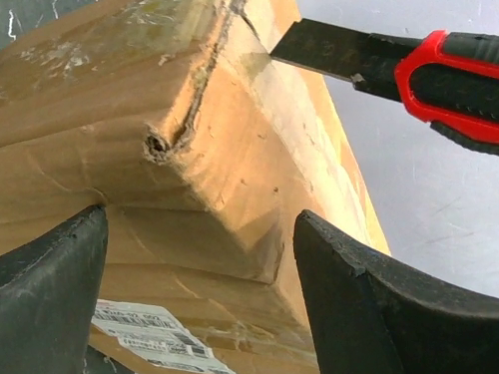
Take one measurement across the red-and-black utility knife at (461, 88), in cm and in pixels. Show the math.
Physical span ≈ 3.1 cm
Endpoints: (449, 138), (475, 34)
Span in pixels = √((475 − 449)² + (138 − 34)²) = 107 px
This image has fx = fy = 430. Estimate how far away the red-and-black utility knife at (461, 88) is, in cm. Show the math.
Depth = focal length × physical span ÷ span in pixels = 430 × 3.1 ÷ 107 = 12.5 cm
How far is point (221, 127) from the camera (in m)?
0.134
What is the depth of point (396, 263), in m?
0.094
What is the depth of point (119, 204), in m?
0.142
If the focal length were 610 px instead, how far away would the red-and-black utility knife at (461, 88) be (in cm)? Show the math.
Depth = focal length × physical span ÷ span in pixels = 610 × 3.1 ÷ 107 = 17.7 cm
